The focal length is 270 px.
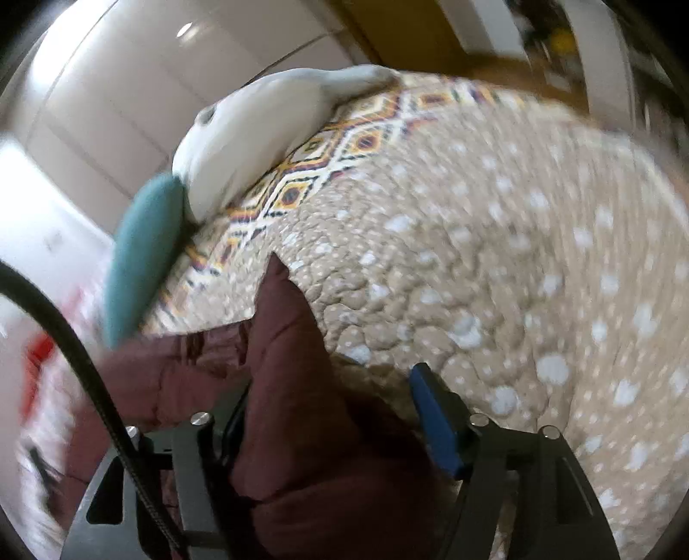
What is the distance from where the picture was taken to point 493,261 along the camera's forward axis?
0.116m

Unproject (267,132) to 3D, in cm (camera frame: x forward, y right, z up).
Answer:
(37.7, -12.4, 28.2)

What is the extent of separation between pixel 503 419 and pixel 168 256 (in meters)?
0.624

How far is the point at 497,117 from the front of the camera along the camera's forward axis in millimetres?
165

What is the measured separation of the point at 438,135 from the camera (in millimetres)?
197

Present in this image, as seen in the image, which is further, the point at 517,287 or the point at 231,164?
the point at 231,164

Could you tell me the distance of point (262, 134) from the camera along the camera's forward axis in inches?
14.80

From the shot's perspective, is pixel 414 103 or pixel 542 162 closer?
pixel 542 162

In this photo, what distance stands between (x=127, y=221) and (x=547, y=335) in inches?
24.59

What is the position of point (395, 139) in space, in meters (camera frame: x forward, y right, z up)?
(0.234, 0.057, 0.162)

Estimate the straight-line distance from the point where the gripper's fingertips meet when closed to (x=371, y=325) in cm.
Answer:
2.8

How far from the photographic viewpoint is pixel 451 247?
0.442 feet

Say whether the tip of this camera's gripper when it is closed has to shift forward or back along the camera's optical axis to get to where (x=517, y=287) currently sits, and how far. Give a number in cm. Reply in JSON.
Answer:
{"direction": "back", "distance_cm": 2.7}

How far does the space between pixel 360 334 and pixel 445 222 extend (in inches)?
3.26

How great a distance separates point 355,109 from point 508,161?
1.079 ft

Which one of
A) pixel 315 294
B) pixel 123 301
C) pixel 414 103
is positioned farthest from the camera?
pixel 123 301

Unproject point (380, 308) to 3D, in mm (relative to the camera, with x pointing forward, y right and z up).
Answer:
(141, 21, -6)

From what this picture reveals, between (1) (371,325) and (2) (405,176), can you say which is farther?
(2) (405,176)

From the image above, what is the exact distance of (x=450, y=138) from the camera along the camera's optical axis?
0.186m

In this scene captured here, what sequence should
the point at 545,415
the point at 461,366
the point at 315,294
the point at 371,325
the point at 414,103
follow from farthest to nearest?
the point at 414,103
the point at 315,294
the point at 371,325
the point at 461,366
the point at 545,415

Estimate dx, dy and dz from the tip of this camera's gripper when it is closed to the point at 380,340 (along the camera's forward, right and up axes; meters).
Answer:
(0.002, 0.019, 0.015)

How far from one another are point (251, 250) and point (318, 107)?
320 mm

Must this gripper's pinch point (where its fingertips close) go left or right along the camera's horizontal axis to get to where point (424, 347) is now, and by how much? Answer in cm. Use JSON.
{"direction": "right", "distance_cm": 3.8}

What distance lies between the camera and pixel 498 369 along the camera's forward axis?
0.091 meters

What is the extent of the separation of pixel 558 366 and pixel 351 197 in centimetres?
19.7

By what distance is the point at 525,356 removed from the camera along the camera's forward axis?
0.087 meters

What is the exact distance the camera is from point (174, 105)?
1.046 m
